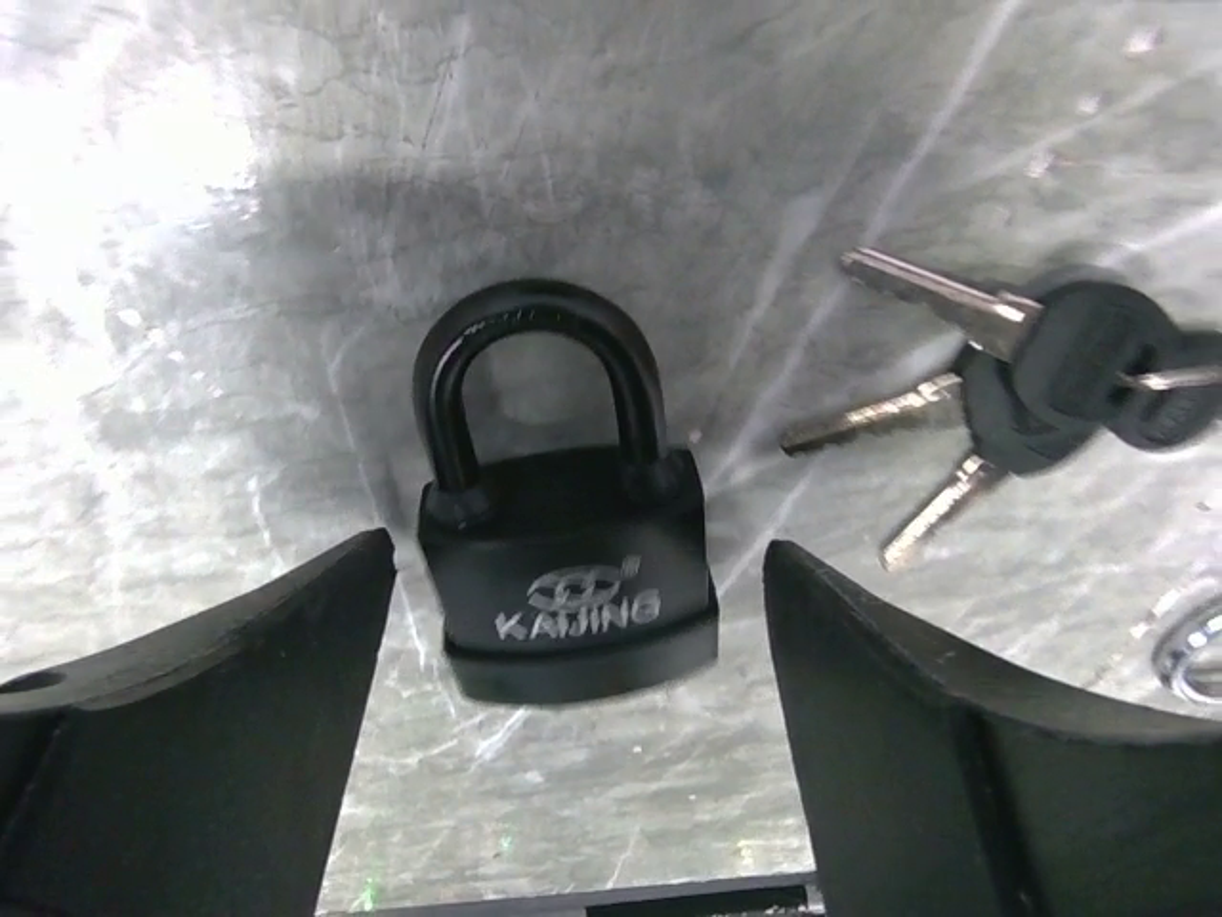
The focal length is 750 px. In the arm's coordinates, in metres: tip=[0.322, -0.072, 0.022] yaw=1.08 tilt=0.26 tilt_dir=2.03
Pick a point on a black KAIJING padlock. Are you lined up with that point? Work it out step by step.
Black KAIJING padlock: at (566, 558)
Where the gripper would land: (578, 552)
Offset right in the picture ~ -0.004 m
Offset up in the picture ~ 0.012 m
Picture right, in the arm's axes = (cos(yaw), sin(yaw)) = (cos(1.08), sin(1.08)) = (0.471, 0.882)
Picture up, in the arm's axes = (-sin(yaw), cos(yaw)) = (-0.882, 0.471)
Move = offset right * picture right + offset up * picture up = -0.004 * (0.471, 0.882) + 0.012 * (-0.882, 0.471) = (-0.012, 0.002) m
Target = tip + move = (0.322, -0.072) + (-0.012, 0.002) = (0.310, -0.070) m
Length of the move = sqrt((-0.012)**2 + 0.002**2) = 0.012 m
Lined up (within 0.02 m)? 0.012 < 0.02, so yes
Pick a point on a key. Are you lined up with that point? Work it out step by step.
Key: at (1156, 421)
Where the gripper would land: (578, 552)
Offset right in the picture ~ 0.124 m
Offset up in the picture ~ 0.015 m
Picture right, in the arm's axes = (cos(yaw), sin(yaw)) = (cos(1.08), sin(1.08)) = (0.471, 0.882)
Picture up, in the arm's axes = (-sin(yaw), cos(yaw)) = (-0.882, 0.471)
Move = offset right * picture right + offset up * picture up = 0.124 * (0.471, 0.882) + 0.015 * (-0.882, 0.471) = (0.045, 0.116) m
Target = tip + move = (0.322, -0.072) + (0.045, 0.116) = (0.367, 0.044) m
Length of the move = sqrt(0.045**2 + 0.116**2) = 0.124 m
Lined up (within 0.02 m)? 0.124 >= 0.02, so no
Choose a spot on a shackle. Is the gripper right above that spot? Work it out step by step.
Shackle: at (516, 306)
Where the gripper would land: (578, 552)
Offset right in the picture ~ -0.009 m
Offset up in the picture ~ 0.054 m
Picture right, in the arm's axes = (cos(yaw), sin(yaw)) = (cos(1.08), sin(1.08)) = (0.471, 0.882)
Picture up, in the arm's axes = (-sin(yaw), cos(yaw)) = (-0.882, 0.471)
Move = offset right * picture right + offset up * picture up = -0.009 * (0.471, 0.882) + 0.054 * (-0.882, 0.471) = (-0.052, 0.017) m
Target = tip + move = (0.322, -0.072) + (-0.052, 0.017) = (0.270, -0.055) m
Length of the move = sqrt((-0.052)**2 + 0.017**2) = 0.055 m
Lined up (within 0.02 m)? 0.055 >= 0.02, so no
